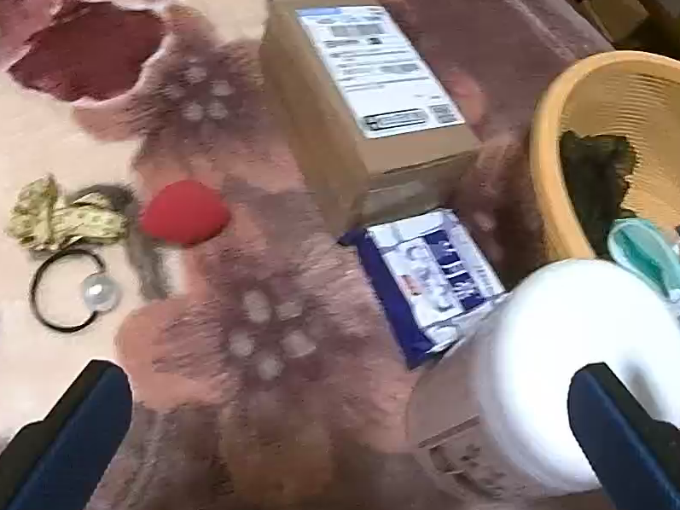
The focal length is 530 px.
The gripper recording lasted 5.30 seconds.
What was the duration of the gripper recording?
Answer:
The gripper recording lasted 5.30 seconds.
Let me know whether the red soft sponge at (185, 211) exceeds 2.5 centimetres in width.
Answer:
yep
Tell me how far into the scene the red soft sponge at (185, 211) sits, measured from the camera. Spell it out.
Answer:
thirty centimetres
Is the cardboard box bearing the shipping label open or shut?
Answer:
It is shut
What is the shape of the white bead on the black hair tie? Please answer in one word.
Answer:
Round
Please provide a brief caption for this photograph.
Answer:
Household items on floral fabric
